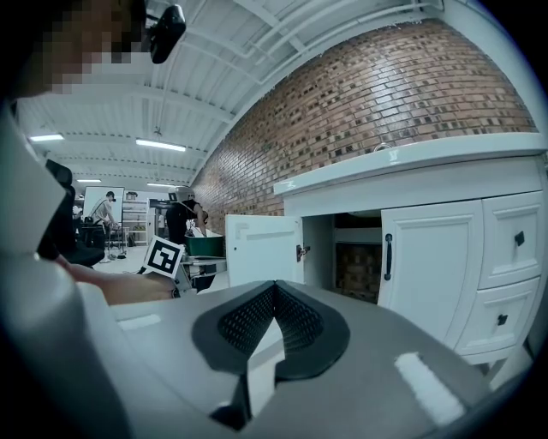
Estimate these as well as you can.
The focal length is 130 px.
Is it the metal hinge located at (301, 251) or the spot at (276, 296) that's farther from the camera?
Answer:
The metal hinge located at (301, 251).
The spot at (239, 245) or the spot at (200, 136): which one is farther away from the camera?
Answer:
The spot at (200, 136).
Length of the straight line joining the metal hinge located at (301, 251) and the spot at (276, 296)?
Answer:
39.6 centimetres.
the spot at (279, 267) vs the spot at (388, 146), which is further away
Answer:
The spot at (388, 146).
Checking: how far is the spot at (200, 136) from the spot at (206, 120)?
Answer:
61.9 centimetres.
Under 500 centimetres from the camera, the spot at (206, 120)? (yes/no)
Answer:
Yes.
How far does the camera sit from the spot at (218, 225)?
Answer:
228.7 centimetres.
